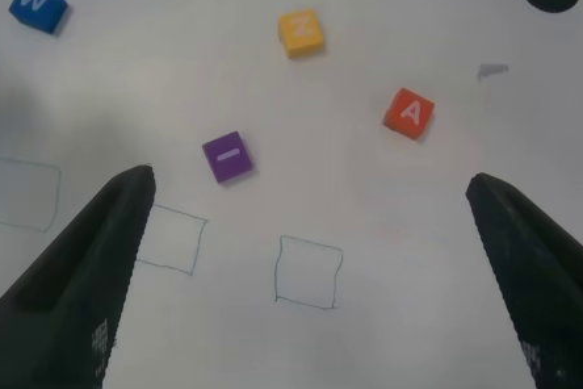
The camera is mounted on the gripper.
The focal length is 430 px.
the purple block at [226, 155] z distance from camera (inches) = 12.7
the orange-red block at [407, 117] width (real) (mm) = 32
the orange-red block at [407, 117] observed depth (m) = 0.338
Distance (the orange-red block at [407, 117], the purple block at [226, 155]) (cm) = 14.6
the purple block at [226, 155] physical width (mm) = 28
